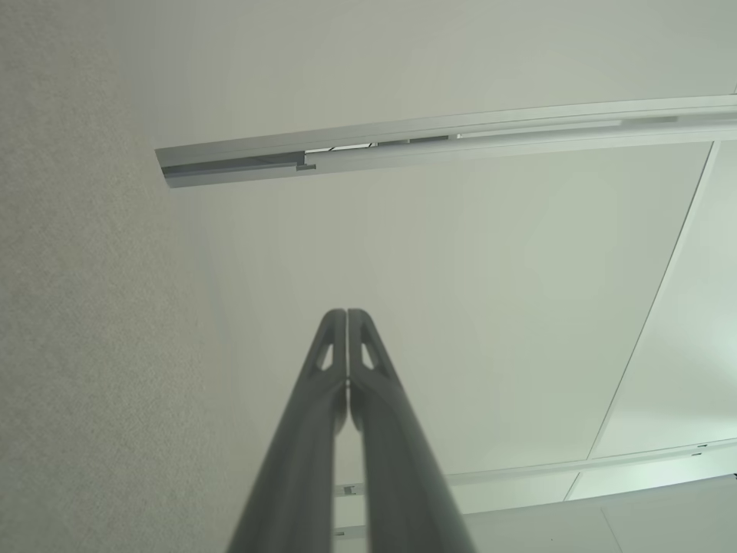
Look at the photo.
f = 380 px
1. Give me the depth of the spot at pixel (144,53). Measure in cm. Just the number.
53.1
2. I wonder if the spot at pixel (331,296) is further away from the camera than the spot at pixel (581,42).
Yes.
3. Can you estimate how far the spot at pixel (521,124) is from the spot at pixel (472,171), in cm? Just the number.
10.0
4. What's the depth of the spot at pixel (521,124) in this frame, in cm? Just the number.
61.2
